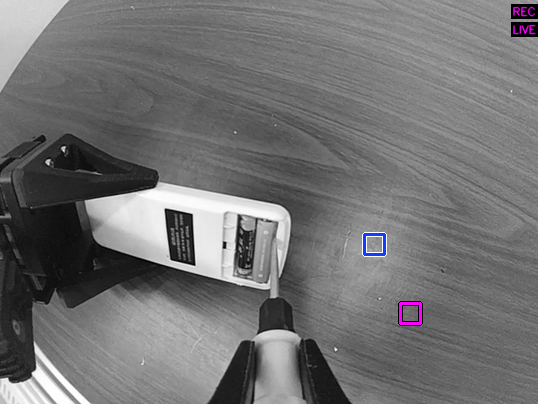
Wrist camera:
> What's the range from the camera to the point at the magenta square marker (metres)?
0.16 m
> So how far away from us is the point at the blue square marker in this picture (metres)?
0.17 m
